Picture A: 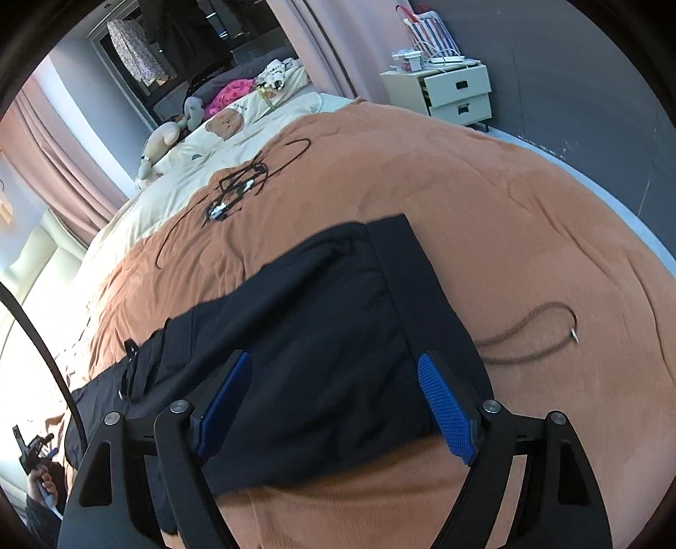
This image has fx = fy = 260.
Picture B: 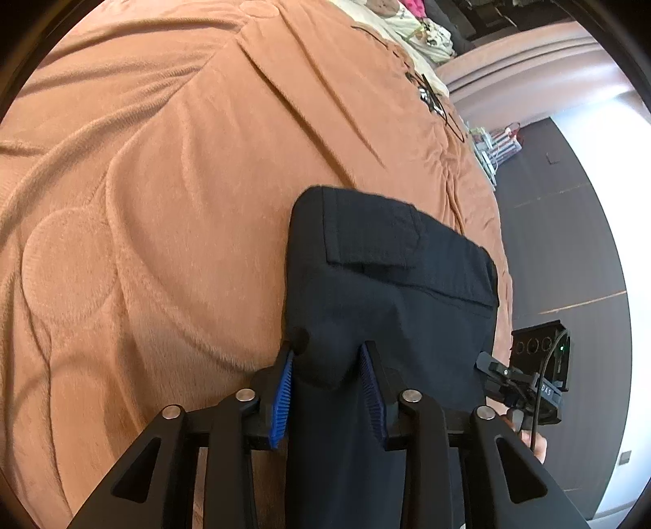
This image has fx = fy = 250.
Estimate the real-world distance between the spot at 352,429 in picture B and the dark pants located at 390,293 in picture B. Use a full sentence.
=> Measured point to point, the spot at 352,429 in picture B and the dark pants located at 390,293 in picture B are 77 millimeters apart.
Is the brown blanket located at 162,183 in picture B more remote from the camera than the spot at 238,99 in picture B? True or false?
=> False.
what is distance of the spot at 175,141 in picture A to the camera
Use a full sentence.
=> Looking through the camera, the spot at 175,141 in picture A is about 1012 millimeters away.
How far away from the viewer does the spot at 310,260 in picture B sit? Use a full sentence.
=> From the lens, the spot at 310,260 in picture B is about 120 millimeters away.
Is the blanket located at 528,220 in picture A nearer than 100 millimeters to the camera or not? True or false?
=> False.
